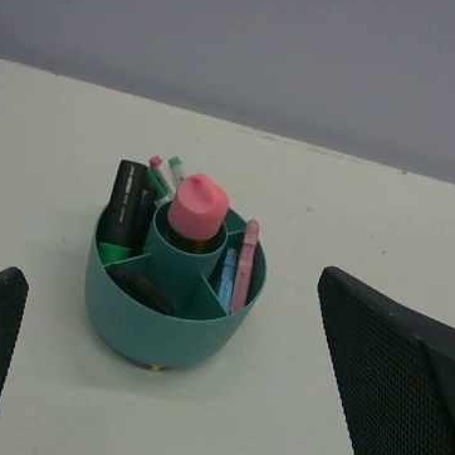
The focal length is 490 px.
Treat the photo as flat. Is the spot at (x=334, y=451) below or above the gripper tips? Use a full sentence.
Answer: In the photo, the spot at (x=334, y=451) is below the gripper tips.
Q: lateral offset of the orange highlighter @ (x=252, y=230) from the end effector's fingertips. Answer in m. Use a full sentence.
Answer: The left/right displacement of the orange highlighter @ (x=252, y=230) relative to the tool tip is 0.060m to the right.
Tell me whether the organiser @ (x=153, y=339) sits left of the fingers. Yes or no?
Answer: yes
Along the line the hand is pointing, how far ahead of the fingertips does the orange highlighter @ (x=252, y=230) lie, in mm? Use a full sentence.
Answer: The approach depth from the fingertips to the orange highlighter @ (x=252, y=230) is about 195mm.
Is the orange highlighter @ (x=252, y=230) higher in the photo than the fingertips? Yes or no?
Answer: Yes.
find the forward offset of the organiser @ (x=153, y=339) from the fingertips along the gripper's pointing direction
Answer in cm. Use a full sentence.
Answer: The axial distance from the jaws to the organiser @ (x=153, y=339) is 10.0cm.
